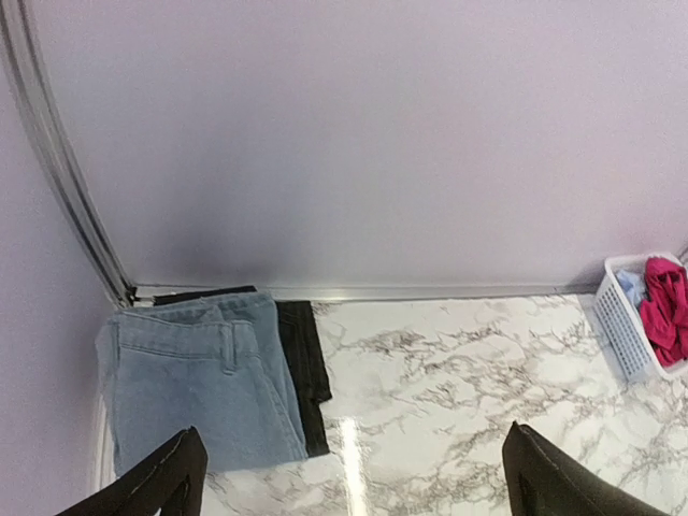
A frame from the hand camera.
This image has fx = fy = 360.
Compare the depth of the point at column 63, row 192 and the point at column 491, row 458; which is closer to the camera?
=> The point at column 63, row 192
Which is closer: the point at column 546, row 467, the point at column 640, row 267?
=> The point at column 546, row 467
What's the distance to the point at column 116, row 60 from the camera position?
=> 25.0 cm
Would you say the point at column 104, row 125 is behind the point at column 183, row 214, depth-wise, from the camera's view? True or false?
=> False
